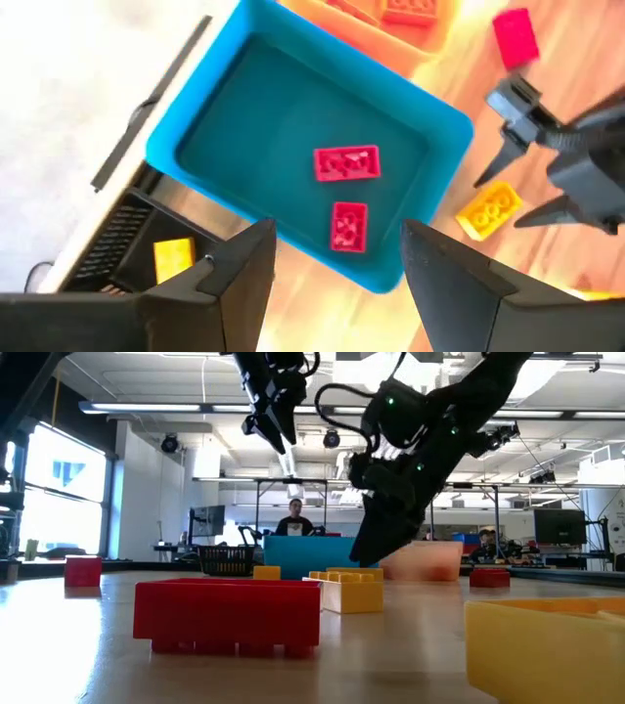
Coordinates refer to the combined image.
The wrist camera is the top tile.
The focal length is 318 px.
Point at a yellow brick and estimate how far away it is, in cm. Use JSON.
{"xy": [175, 259], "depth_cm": 30.6}
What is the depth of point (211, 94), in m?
0.332
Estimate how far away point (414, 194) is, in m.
0.348
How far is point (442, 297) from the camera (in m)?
0.077
